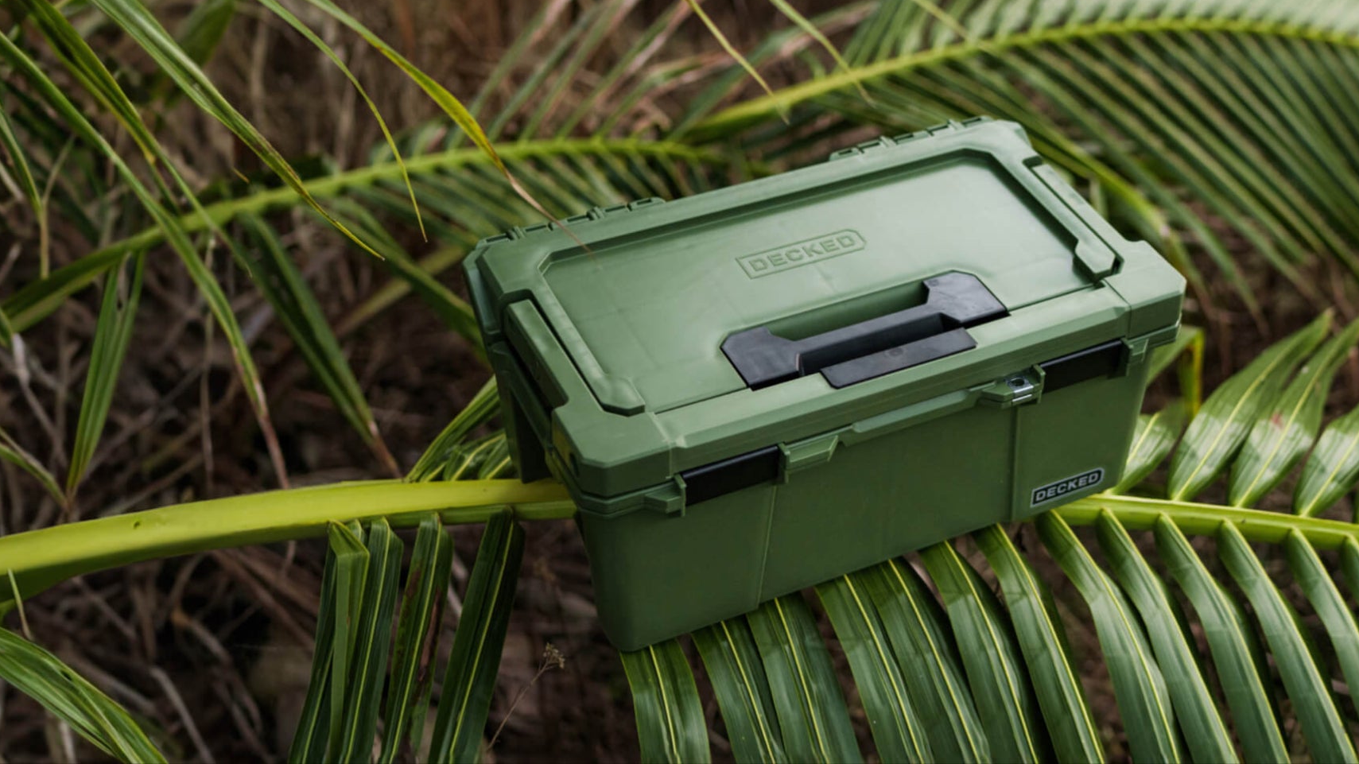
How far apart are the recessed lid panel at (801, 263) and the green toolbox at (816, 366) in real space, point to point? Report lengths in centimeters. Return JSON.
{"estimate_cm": 10.4}

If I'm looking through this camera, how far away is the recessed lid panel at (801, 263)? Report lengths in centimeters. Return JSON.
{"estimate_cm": 136.2}

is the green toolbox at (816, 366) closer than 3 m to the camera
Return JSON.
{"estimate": true}

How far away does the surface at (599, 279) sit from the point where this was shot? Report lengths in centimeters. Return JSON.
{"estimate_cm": 133.7}

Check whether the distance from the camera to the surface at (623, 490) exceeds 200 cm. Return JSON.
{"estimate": false}

